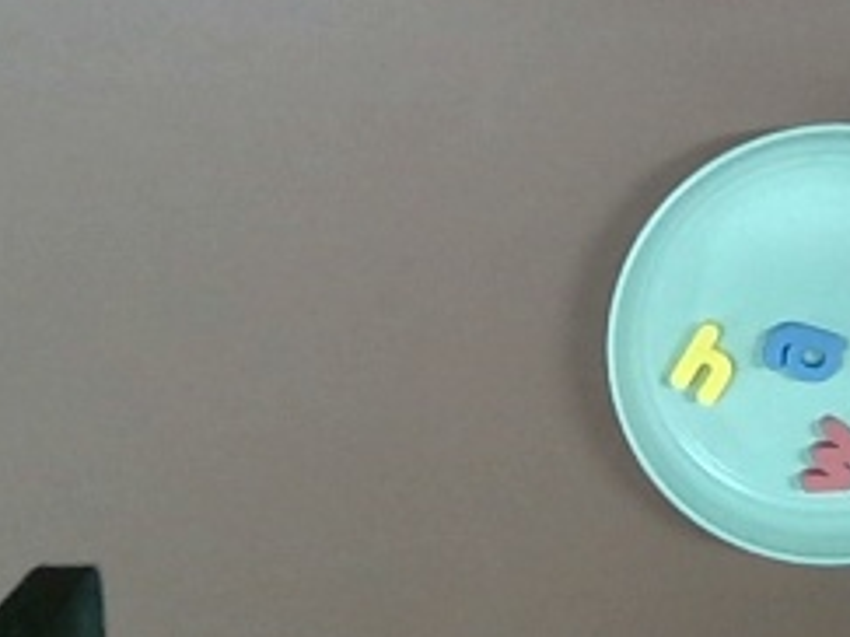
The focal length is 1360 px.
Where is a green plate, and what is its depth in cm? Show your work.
Pixel: (834, 348)
Edges: (836, 127), (836, 561)
Apparent size = 561 - 127 = 434 px
Physical size ≈ 19.6 cm
Depth = focal length * physical size / apparent size = 1360 * 19.6 / 434 = 61.4 cm
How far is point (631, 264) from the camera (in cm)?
58.9
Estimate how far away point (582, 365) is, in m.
0.62
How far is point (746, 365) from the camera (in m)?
0.62
